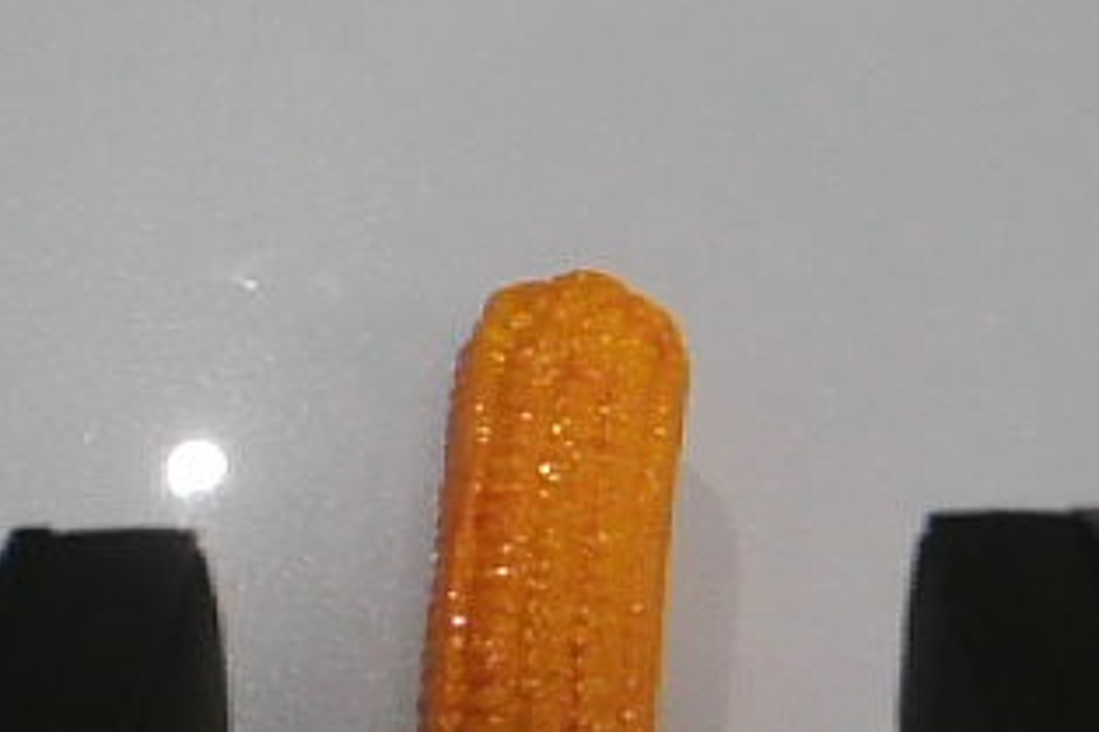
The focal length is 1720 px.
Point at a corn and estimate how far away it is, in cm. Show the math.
Location: (544, 649)
Edge pixels: (429, 649), (659, 669)
Apparent size = sqrt((659 - 429)^2 + (669 - 649)^2) = 231 px
True size ≈ 3.9 cm
Distance from the camera = focal length * true size / apparent size = 1720 * 3.9 / 231 = 29.0 cm
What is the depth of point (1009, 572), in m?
0.104
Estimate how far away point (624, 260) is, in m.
0.388
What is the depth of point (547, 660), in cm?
28.7
